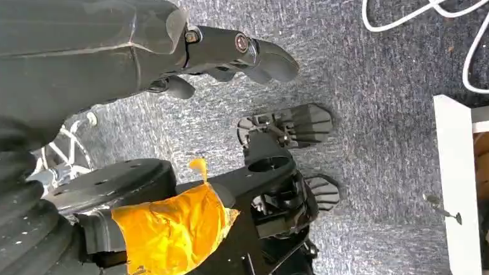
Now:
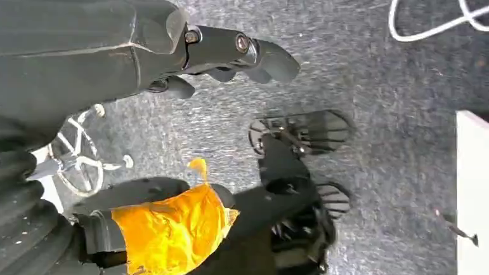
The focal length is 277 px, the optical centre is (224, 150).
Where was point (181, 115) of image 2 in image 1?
[171, 119]
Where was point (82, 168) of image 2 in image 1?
[76, 177]
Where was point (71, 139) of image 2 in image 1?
[65, 149]
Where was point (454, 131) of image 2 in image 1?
[432, 115]
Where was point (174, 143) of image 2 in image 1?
[166, 146]
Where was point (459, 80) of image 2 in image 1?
[432, 65]
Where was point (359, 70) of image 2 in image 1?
[338, 63]
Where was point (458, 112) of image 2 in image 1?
[434, 97]
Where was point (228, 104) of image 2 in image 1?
[216, 104]
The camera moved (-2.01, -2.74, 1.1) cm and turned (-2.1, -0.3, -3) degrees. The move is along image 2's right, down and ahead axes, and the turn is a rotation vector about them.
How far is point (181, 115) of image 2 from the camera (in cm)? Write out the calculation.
In image 1: (171, 119)
Lens distortion: small
Without the rotation = (171, 119) rotated by (2.1, 0.3, 3) degrees = (174, 106)
Disparity in y = 106 - 115 = -9 px, too small to triangulate
Depth by eye ~ 76.3 cm
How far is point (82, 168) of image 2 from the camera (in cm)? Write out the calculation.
In image 1: (76, 177)
Lens distortion: small
Without the rotation = (76, 177) rotated by (2.1, 0.3, 3) degrees = (77, 159)
Disparity in y = 159 - 168 = -9 px, too small to triangulate
Depth by eye ~ 102.6 cm
